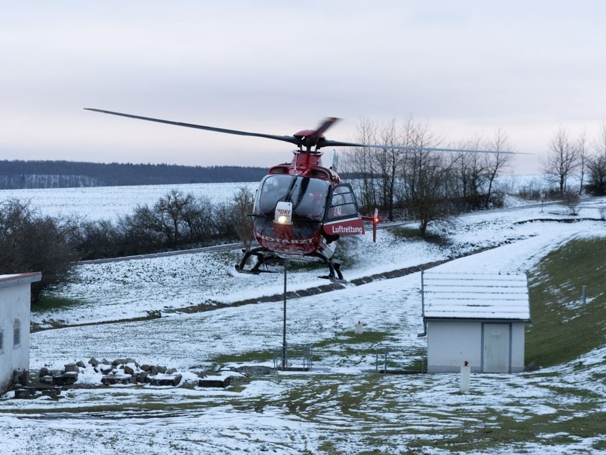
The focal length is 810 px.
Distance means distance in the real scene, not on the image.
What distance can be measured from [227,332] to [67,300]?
582 inches

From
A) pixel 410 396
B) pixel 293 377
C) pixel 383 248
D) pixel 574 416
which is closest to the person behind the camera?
pixel 574 416

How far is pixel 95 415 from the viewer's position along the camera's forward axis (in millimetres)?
21621

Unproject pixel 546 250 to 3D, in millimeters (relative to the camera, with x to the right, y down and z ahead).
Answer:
(19761, 1888, 66142)

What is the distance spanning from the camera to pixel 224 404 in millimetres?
24437

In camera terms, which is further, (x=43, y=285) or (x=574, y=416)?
(x=43, y=285)

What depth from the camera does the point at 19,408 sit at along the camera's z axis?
75.6ft

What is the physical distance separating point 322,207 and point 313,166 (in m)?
1.32

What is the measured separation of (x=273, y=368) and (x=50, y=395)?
12.7m

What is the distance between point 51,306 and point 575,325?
32809mm

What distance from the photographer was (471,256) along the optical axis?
69.6 meters

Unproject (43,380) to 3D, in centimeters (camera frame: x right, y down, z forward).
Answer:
(-920, 540, 2841)

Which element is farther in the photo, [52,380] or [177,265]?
[177,265]

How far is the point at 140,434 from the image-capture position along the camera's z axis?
18.7 meters

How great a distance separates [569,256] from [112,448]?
4896 centimetres

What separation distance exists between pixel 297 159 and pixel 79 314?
1360 inches

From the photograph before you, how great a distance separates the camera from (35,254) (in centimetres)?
5153

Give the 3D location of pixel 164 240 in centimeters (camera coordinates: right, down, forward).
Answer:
(-1310, 123, 7632)

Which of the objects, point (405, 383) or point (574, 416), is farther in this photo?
point (405, 383)

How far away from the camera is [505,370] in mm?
35582

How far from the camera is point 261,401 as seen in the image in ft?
83.3

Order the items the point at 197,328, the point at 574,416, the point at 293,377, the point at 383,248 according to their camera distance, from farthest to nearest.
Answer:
the point at 383,248, the point at 197,328, the point at 293,377, the point at 574,416

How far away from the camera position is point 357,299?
57.5 m
